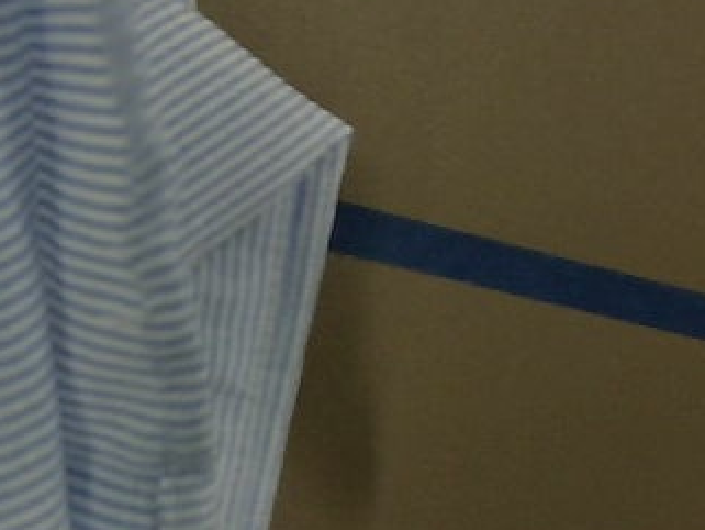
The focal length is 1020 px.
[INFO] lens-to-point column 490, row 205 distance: 20.5 cm
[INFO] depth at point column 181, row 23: 16.8 cm
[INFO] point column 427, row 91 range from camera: 19.7 cm
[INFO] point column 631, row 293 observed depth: 22.2 cm
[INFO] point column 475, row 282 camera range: 20.4 cm
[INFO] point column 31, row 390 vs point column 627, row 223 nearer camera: Point column 31, row 390
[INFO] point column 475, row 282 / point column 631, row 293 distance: 3.9 cm
